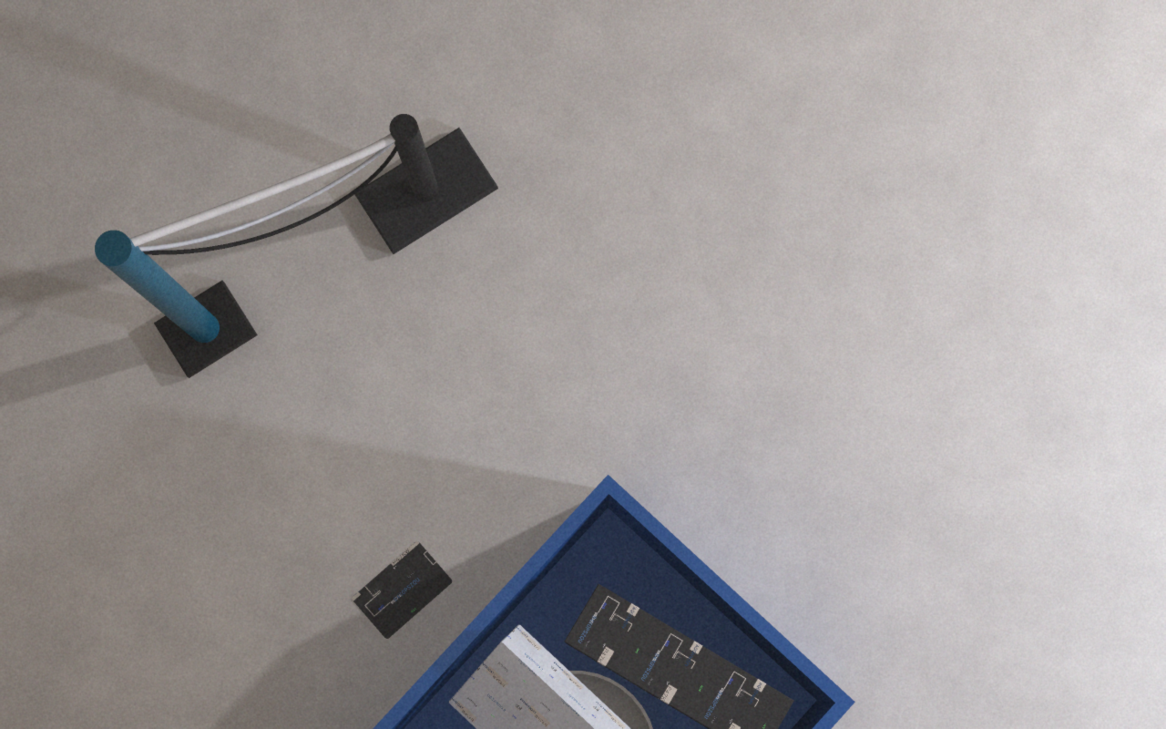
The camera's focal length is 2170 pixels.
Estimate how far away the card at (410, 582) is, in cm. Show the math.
Physical size ~ 8.5 cm
Endpoints: (369, 618), (435, 561)
Size in pixels = sqrt((435 - 369)**2 + (618 - 561)**2) = 87 px
Depth = focal length * physical size / size in pixels = 2170 * 8.5 / 87 = 212.0 cm
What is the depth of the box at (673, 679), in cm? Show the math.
Physical size ~ 5.9 cm
Endpoints: (661, 700), (696, 643)
Size in pixels = sqrt((696 - 661)**2 + (700 - 643)**2) = 67 px
Depth = focal length * physical size / size in pixels = 2170 * 5.9 / 67 = 191.1 cm
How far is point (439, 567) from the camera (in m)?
2.13
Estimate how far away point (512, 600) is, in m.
1.98
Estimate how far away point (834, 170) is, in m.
2.18
